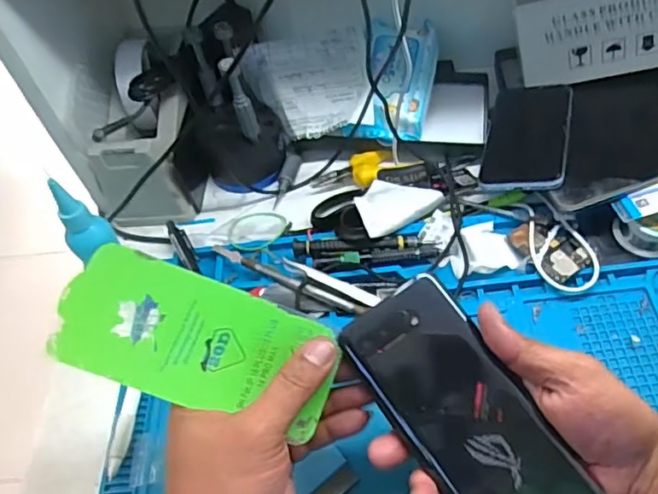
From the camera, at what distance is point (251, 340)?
35.8 centimetres

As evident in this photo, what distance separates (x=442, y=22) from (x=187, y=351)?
18.83 inches

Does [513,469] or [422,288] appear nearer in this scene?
[513,469]

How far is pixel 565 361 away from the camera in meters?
0.318

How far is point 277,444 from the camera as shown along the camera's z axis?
31.7 centimetres

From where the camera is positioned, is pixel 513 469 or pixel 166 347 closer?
pixel 513 469

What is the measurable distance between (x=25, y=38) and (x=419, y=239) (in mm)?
348

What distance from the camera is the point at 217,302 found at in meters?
0.363

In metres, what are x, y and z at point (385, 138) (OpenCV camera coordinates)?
(0.056, -0.105, 0.578)

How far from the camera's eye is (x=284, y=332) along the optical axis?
35.9 cm

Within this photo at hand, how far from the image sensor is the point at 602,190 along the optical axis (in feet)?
1.551

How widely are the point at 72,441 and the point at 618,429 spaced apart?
1.258ft

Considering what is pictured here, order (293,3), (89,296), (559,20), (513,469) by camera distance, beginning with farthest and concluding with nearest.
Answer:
(293,3)
(559,20)
(89,296)
(513,469)

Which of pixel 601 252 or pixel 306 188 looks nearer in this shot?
pixel 601 252

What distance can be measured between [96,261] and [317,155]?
31.1 cm

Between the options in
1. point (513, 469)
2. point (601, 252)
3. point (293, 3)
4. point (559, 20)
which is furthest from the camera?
point (293, 3)

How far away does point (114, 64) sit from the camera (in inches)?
22.63

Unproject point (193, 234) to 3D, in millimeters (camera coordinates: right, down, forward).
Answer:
(-122, -10, 558)

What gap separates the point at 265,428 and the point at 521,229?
30.2 cm

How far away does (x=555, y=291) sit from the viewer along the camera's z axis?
1.542 feet

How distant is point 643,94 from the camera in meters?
0.579

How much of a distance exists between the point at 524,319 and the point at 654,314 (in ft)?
0.344

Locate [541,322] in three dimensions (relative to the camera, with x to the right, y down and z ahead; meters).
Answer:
(0.171, 0.061, 0.456)
